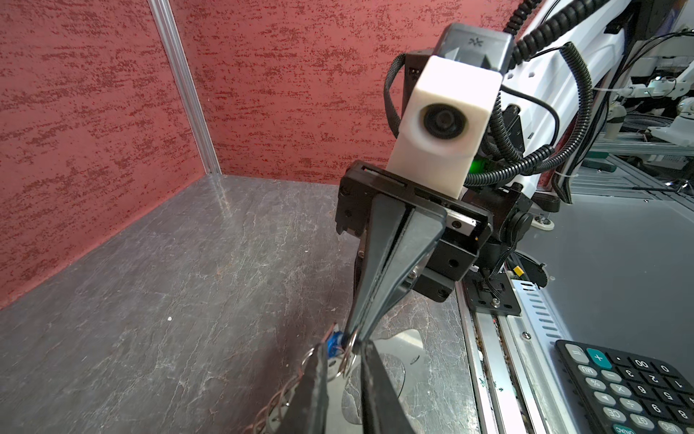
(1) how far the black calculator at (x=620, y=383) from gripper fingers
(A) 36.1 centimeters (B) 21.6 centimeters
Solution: (A) 36.1 centimeters
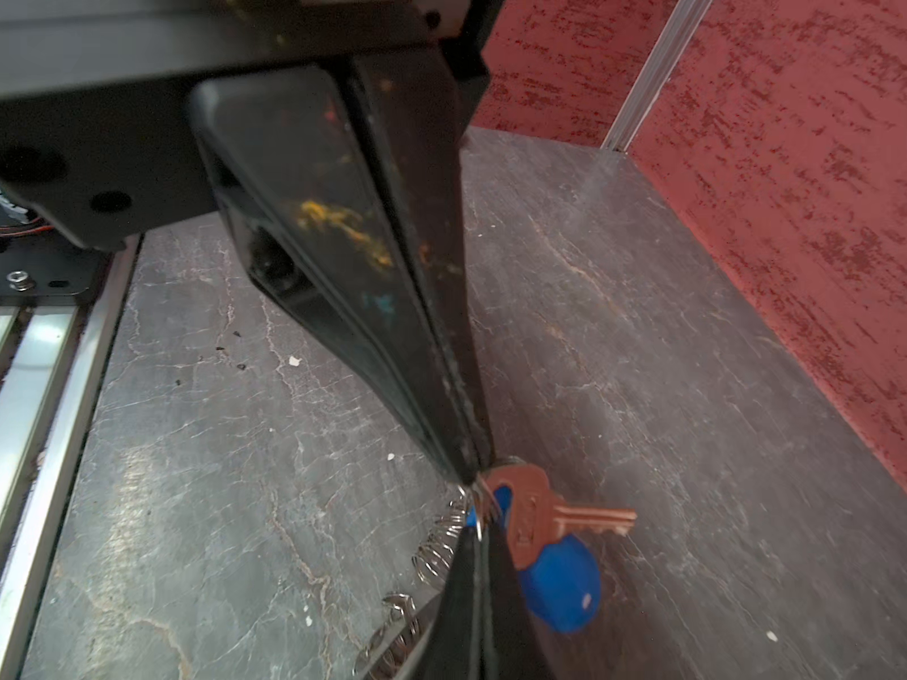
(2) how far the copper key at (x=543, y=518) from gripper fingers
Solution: 2.0 centimeters
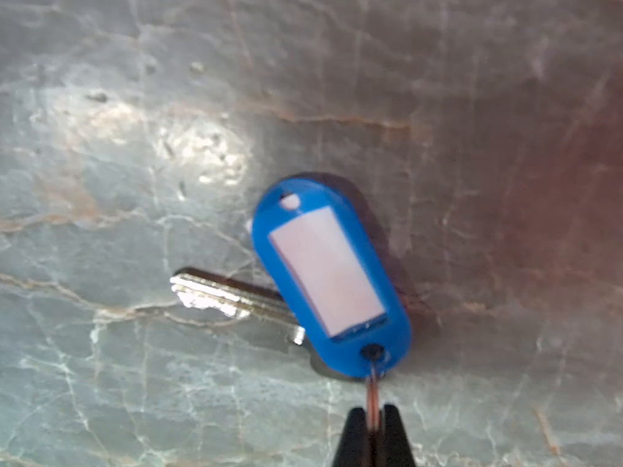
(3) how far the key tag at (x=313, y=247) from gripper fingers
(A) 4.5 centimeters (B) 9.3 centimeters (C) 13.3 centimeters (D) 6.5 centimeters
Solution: (A) 4.5 centimeters
